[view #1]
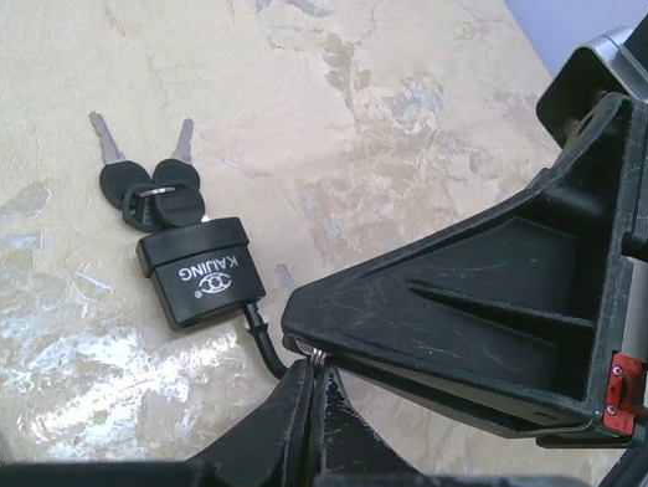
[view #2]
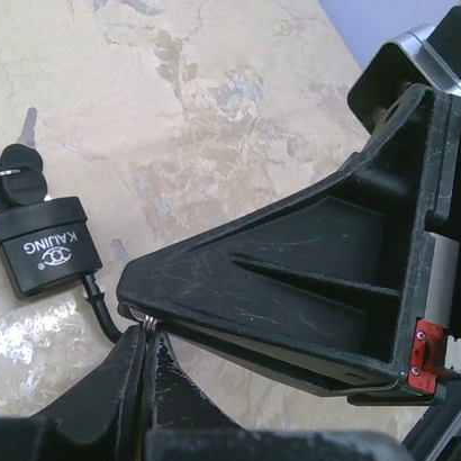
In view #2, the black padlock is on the left.
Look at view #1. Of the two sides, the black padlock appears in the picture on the left.
